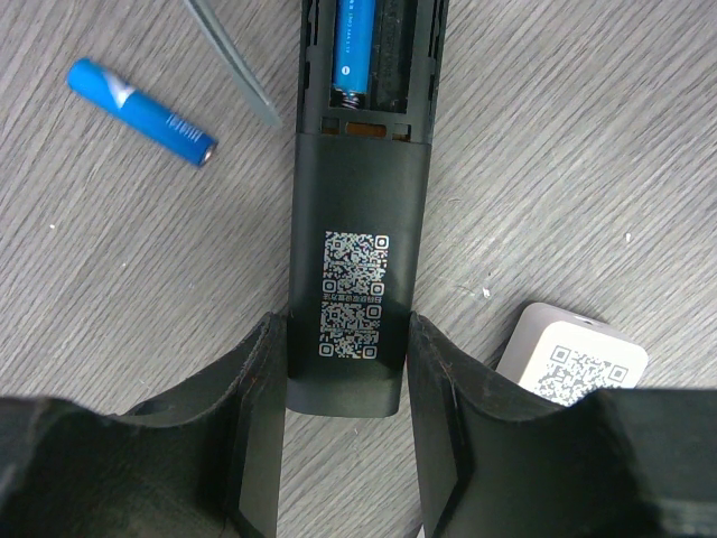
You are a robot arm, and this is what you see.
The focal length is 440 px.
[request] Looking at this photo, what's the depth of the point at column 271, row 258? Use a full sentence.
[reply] Measured from the camera, the point at column 271, row 258 is 14.6 centimeters away.
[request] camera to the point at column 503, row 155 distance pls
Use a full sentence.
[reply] The distance between the lens and the point at column 503, row 155 is 13.7 centimeters.
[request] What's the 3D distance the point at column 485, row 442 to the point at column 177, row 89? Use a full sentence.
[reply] The point at column 485, row 442 and the point at column 177, row 89 sit about 12.8 centimeters from each other.
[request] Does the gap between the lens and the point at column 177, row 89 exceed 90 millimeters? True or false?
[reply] True
